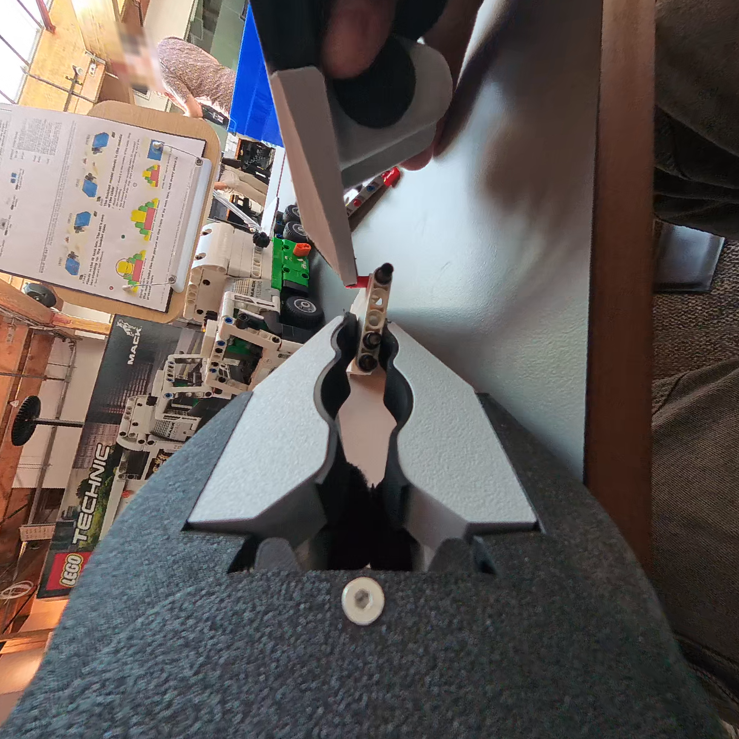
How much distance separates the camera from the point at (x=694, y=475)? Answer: Roughly 7.4 inches
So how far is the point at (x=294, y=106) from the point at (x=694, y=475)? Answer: Roughly 10.1 inches
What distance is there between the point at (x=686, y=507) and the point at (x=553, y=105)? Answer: Roughly 8.2 inches
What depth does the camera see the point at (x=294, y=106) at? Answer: Roughly 3.8 inches
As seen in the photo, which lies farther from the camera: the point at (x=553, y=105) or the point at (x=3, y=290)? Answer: The point at (x=3, y=290)
